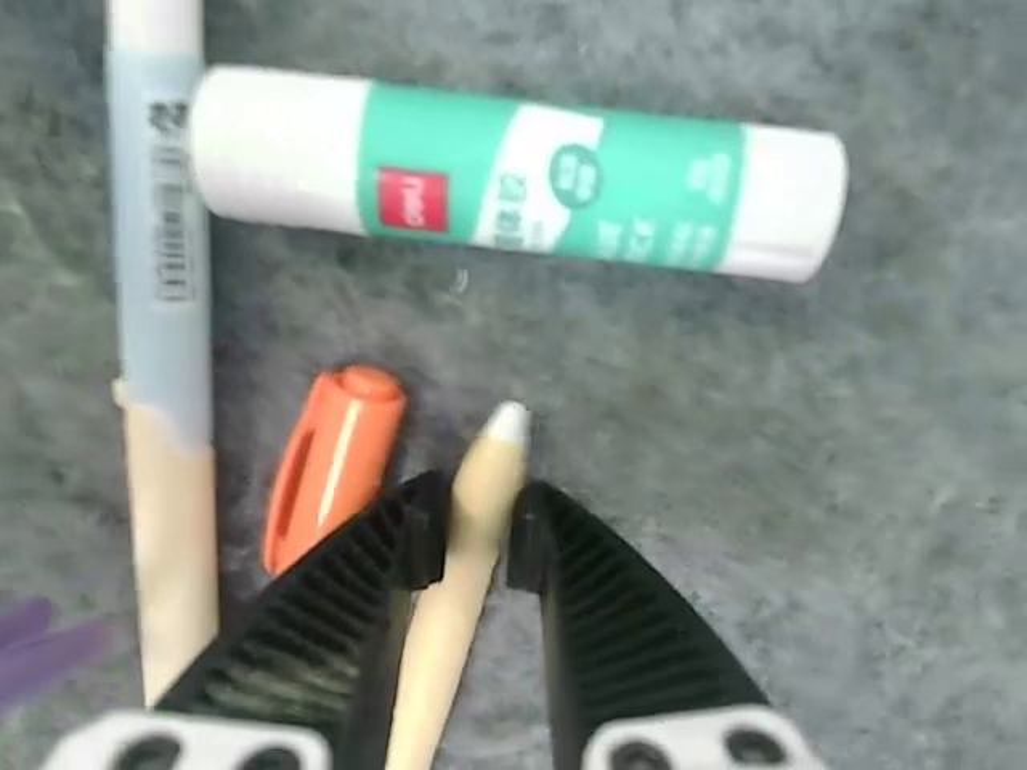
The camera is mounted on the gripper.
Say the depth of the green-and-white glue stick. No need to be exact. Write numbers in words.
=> ninety-one millimetres
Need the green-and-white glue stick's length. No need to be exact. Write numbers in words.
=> eighty-two millimetres
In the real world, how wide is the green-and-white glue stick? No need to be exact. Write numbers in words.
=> eighteen millimetres
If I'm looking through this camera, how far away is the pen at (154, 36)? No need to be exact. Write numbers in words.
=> ninety-six millimetres
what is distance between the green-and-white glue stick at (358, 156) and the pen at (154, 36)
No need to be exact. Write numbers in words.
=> thirty-four millimetres
